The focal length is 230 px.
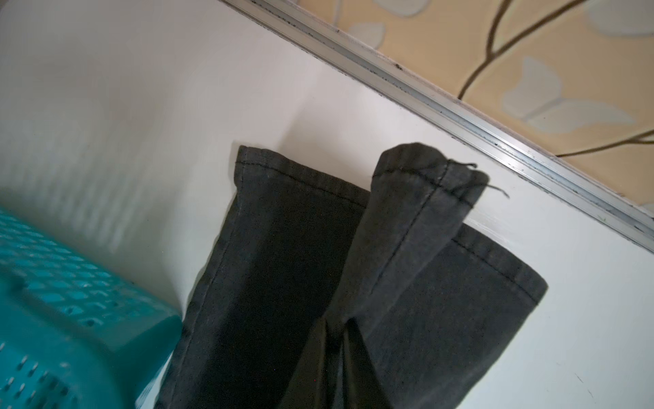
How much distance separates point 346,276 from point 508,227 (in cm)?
18.2

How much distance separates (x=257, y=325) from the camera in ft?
0.58

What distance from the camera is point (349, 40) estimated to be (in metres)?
0.25

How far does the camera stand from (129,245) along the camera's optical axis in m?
0.18

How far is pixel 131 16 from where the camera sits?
0.20 m

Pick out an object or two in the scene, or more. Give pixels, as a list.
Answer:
- nearby basket (53, 301)

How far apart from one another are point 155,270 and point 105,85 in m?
0.15

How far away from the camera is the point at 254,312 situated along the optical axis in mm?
178

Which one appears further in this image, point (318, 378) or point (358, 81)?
point (358, 81)

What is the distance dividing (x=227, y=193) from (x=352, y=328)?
14.8cm

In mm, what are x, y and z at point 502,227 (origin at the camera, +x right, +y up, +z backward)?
(148, -23, -200)

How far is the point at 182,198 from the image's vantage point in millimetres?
184

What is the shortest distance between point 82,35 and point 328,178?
0.775ft

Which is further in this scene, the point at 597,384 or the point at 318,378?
the point at 597,384

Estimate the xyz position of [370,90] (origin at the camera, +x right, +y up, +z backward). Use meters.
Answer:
(0.034, 0.091, -0.205)

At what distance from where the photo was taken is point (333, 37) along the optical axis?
247 mm

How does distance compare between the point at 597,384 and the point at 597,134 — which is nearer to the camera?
the point at 597,384

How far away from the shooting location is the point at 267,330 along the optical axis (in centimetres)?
17.7
